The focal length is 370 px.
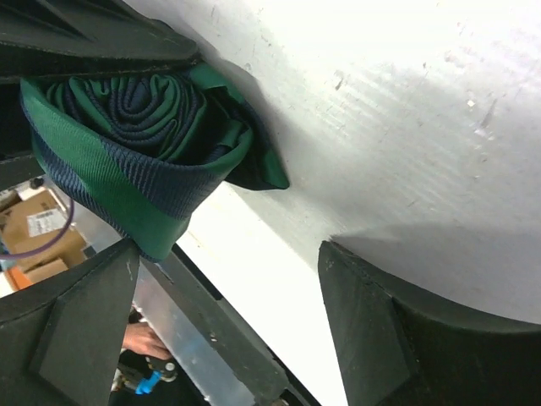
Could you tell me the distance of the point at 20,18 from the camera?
0.111 m

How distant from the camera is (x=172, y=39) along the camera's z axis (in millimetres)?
134

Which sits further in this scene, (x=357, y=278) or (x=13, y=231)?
(x=13, y=231)

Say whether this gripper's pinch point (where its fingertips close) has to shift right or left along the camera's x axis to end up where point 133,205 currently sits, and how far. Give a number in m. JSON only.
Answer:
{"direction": "left", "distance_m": 0.027}

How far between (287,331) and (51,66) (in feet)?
0.630

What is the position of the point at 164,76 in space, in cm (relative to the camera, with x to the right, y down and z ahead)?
(-3.9, -4.6, 13.0)

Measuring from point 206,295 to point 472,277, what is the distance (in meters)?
0.266

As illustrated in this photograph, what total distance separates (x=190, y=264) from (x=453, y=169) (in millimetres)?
263

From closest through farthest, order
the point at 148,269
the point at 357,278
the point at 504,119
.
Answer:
the point at 504,119 → the point at 357,278 → the point at 148,269

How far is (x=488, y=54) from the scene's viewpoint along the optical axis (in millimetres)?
77

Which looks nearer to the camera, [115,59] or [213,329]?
[115,59]

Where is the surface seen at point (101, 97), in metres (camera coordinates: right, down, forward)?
(-0.057, -0.035, 0.117)

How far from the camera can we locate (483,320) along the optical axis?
0.233ft

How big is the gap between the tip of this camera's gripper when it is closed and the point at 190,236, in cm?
13.3

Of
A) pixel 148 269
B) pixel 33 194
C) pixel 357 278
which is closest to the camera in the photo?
pixel 357 278

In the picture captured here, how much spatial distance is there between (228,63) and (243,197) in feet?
0.223

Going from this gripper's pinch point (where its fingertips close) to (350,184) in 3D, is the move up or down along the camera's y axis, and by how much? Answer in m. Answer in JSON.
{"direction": "up", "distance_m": 0.024}

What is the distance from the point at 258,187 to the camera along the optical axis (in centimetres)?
15.5

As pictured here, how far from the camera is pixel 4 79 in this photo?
107mm

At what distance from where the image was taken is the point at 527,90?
7.6cm

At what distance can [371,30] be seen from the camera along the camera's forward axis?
0.299 ft

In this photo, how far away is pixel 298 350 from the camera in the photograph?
23.7 cm

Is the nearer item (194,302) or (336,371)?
(336,371)

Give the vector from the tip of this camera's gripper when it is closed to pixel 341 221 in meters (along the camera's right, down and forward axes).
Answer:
(0.043, -0.011, -0.010)

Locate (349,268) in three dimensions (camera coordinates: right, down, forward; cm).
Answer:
(2.3, 2.0, 11.2)

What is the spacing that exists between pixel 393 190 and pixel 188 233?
0.630 feet

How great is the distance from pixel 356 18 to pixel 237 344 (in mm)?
312
